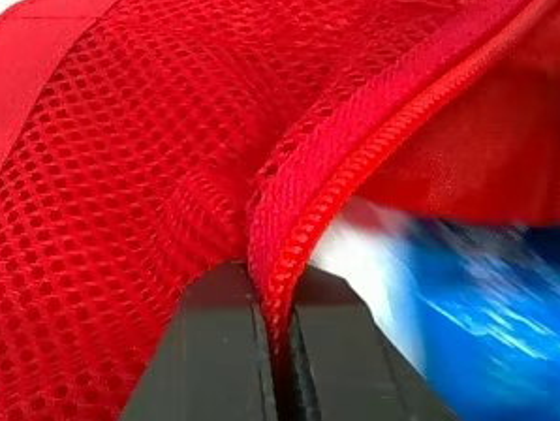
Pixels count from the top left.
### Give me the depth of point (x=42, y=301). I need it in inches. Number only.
4.3

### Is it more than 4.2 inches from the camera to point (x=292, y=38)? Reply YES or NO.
YES

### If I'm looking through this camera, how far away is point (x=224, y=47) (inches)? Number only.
5.6

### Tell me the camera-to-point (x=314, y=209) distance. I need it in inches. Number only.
3.6

